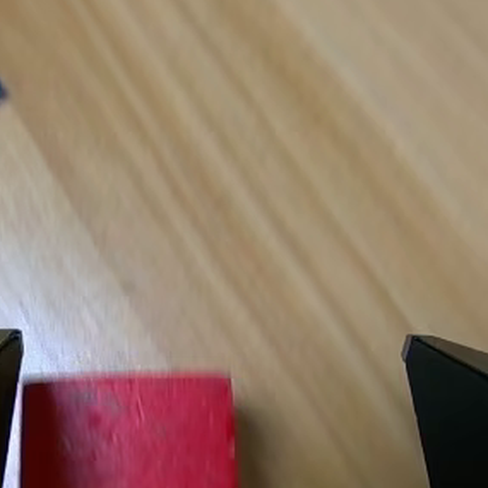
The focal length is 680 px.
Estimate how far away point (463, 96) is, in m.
0.181
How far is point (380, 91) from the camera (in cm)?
18.3
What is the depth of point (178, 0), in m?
0.194
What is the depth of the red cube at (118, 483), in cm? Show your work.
True size: about 3.9 cm
Edges: (21, 485), (238, 481)
Apparent size = sqrt((238 - 21)^2 + (485 - 481)^2) = 217 px
Distance = focal length * true size / apparent size = 680 * 3.9 / 217 = 12.2 cm
